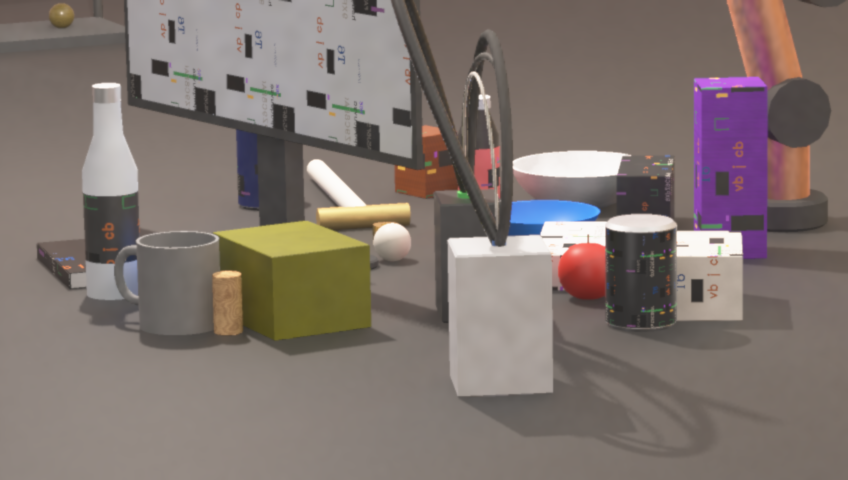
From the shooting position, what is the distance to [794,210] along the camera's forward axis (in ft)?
12.347

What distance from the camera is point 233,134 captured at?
4.486m

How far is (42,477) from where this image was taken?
2.815 m

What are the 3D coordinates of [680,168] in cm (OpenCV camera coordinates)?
(33.4, -9.3, 417.6)

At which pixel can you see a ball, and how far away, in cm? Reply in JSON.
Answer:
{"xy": [392, 242], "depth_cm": 363.2}

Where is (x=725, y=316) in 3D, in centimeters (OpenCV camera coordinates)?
(31.4, 8.0, 334.2)

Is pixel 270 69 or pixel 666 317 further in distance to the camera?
pixel 270 69

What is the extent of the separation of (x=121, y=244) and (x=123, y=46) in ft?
6.171

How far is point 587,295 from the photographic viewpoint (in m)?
3.429

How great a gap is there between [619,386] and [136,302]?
578 millimetres

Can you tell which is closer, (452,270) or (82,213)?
(452,270)

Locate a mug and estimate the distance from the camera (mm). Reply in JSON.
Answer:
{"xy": [172, 281], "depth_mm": 3313}

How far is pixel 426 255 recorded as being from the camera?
12.083ft

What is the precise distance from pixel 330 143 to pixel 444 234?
25.0cm

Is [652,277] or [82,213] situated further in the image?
[82,213]

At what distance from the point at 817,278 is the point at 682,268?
0.834 ft

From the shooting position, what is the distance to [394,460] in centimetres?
284.7

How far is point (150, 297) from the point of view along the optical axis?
10.914 ft

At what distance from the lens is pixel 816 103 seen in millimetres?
3756
